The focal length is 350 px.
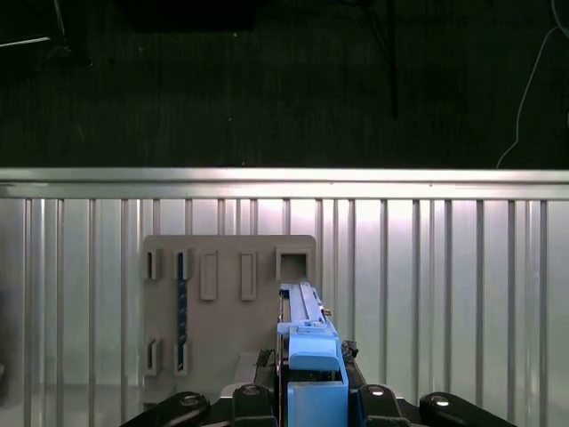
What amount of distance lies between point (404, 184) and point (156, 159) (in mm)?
1028

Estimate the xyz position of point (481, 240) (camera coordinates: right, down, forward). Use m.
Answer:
(0.242, 0.028, 0.429)

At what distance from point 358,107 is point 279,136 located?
0.30 metres

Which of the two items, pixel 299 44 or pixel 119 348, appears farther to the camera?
pixel 299 44

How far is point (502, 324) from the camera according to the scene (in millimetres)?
429

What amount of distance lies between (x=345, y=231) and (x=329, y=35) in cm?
104.4

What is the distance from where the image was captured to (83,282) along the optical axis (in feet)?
1.40

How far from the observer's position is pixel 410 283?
42.9 cm

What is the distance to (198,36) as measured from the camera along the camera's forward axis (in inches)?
48.55

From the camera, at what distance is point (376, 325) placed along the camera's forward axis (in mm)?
429

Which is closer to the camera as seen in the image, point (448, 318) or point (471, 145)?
point (448, 318)

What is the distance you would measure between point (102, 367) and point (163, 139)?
96.1 centimetres

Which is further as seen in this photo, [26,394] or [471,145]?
[471,145]

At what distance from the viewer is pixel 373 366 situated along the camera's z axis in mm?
429

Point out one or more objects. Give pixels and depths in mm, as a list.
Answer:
- tray (222, 302): 418 mm

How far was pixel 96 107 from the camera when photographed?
124.2cm

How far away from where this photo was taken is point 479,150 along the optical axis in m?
1.24

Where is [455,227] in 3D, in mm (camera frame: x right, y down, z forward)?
(210, 12, 429)
